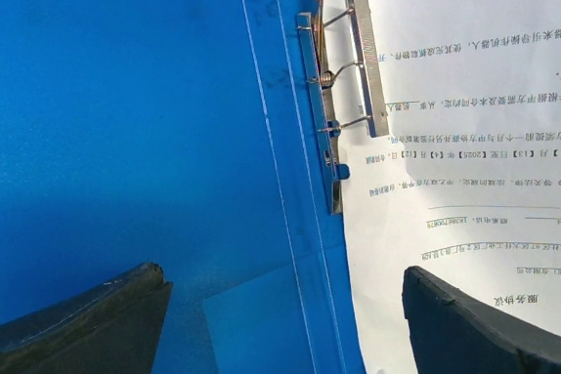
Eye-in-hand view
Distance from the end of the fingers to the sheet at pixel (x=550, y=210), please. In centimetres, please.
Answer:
15.2
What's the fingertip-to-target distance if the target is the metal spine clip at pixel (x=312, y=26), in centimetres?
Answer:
12.7
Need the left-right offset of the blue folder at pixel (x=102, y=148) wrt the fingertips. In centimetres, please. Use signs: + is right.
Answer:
-7.2
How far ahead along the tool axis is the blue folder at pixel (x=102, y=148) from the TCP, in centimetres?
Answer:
4.5
